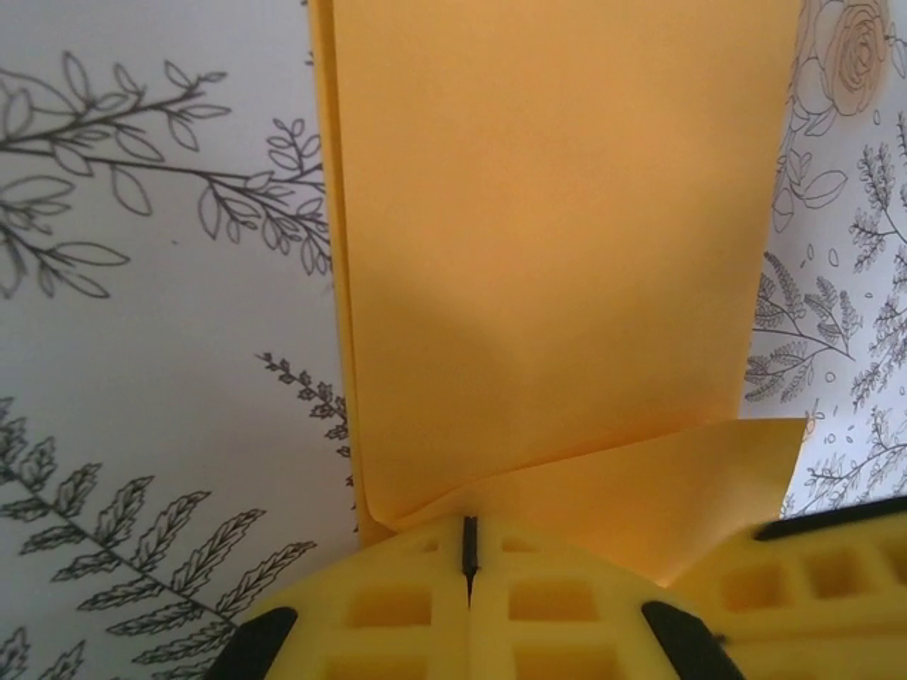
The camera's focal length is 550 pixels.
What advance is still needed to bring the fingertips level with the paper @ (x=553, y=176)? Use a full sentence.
Moving straight along its axis, the tool tip reaches the level of the paper @ (x=553, y=176) after 0.8 inches.
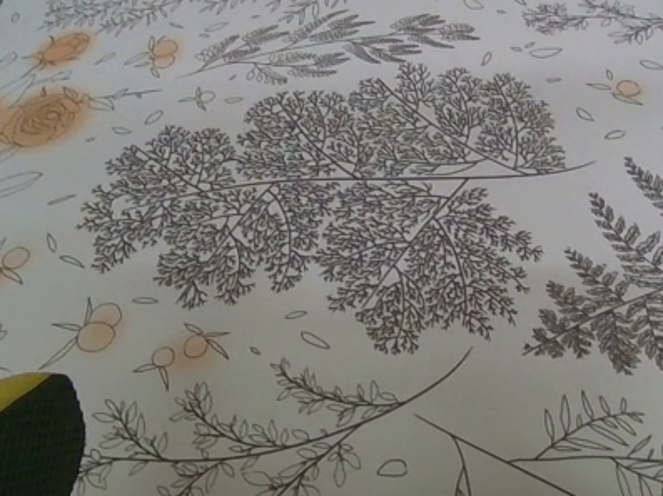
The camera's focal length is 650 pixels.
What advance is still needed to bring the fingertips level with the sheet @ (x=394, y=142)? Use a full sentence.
Moving straight along its axis, the tool tip reaches the level of the sheet @ (x=394, y=142) after 5.1 inches.
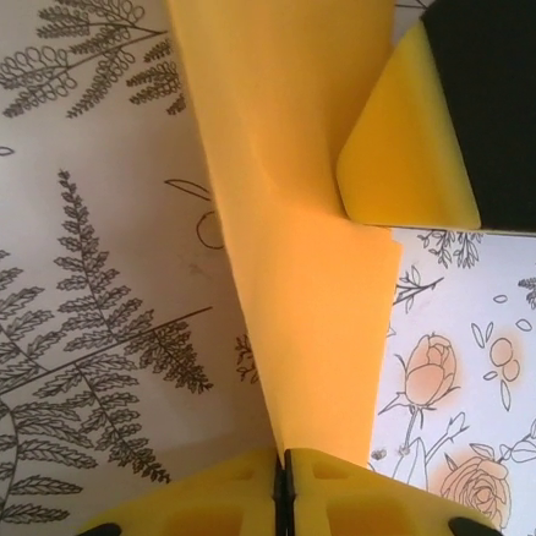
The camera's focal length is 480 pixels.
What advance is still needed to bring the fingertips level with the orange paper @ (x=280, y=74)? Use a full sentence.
Moving straight along its axis, the tool tip reaches the level of the orange paper @ (x=280, y=74) after 1.9 inches.
